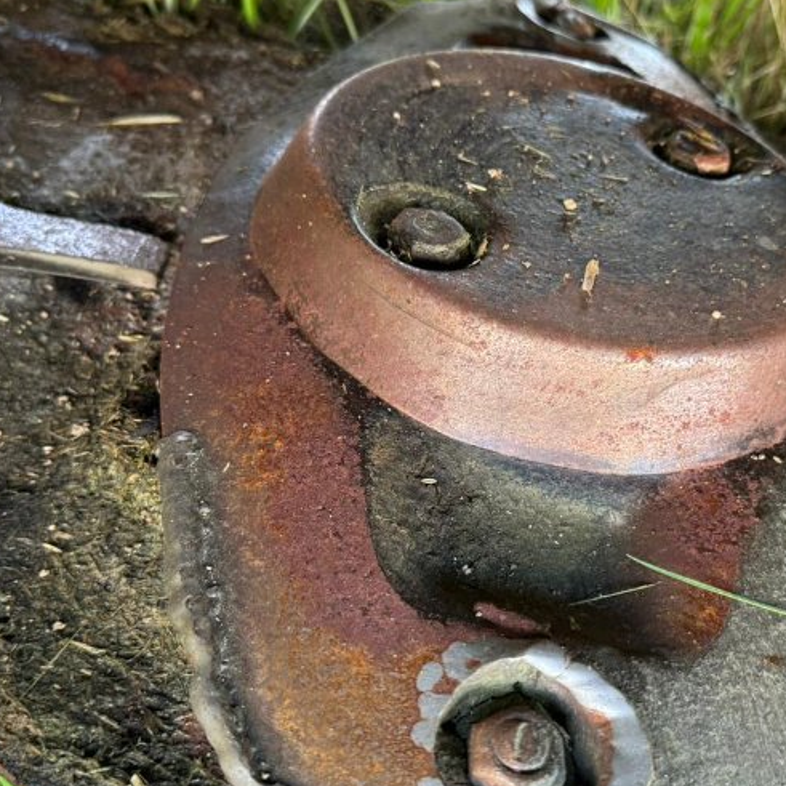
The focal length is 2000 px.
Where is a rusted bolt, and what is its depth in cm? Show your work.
Pixel: (517, 757)
Endpoints: (471, 732), (565, 781)
Span in the image = sqrt((565 - 471)^2 + (781 - 732)^2) = 106 px
Physical span: about 2.5 cm
Distance from the camera = focal length * physical span / span in the image = 2000 * 2.5 / 106 = 47.2 cm
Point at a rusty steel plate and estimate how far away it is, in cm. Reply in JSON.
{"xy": [559, 263], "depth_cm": 52.0}
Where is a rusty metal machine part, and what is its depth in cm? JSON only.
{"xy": [519, 527], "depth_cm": 50.8}
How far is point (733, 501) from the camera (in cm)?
52.8
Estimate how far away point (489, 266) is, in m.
0.515
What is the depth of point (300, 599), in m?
0.486
